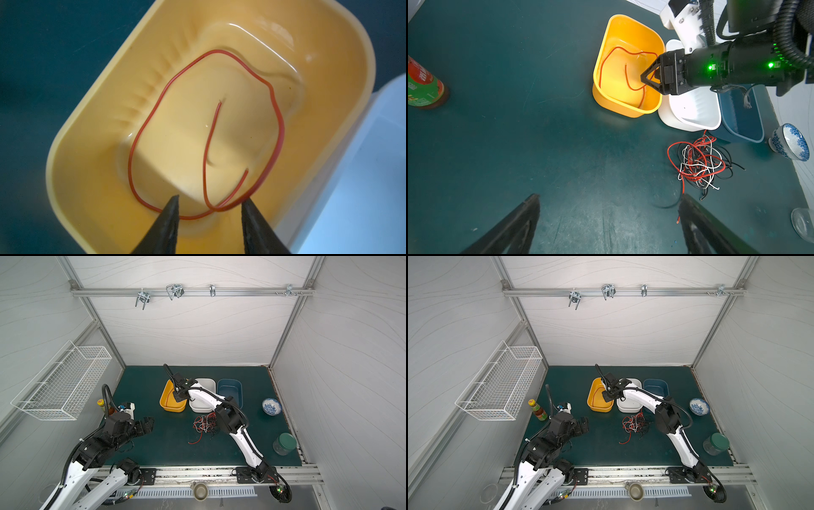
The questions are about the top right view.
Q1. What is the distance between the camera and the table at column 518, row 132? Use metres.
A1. 0.274 m

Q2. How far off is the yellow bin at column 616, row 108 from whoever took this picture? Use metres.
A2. 0.315 m

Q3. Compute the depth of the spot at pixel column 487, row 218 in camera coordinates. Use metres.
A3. 0.224 m

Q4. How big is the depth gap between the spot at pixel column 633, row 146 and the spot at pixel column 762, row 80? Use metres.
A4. 0.176 m

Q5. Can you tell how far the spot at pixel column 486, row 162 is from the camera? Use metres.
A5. 0.245 m

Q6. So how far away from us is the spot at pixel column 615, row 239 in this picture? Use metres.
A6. 0.271 m

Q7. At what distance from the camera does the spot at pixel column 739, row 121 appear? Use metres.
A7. 0.471 m

